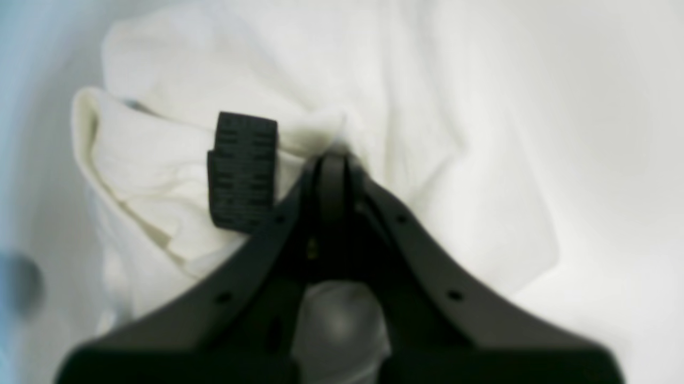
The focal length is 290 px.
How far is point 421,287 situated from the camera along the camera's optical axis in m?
0.063

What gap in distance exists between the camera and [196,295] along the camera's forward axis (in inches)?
2.37

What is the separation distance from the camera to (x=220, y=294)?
0.061m

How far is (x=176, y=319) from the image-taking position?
54mm

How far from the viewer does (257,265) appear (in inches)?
2.72

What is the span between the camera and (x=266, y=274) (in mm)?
67

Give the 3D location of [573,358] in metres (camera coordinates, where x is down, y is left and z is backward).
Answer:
(0.023, -0.031, -0.039)

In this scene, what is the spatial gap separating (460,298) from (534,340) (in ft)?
0.045

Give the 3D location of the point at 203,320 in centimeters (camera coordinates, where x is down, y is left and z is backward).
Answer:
(2.4, 2.6, -5.4)

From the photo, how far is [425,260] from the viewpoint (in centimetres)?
7.0

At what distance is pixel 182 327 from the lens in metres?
0.052

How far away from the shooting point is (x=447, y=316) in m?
0.055

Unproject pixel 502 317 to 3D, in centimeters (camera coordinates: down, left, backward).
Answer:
(2.3, -3.0, -5.5)
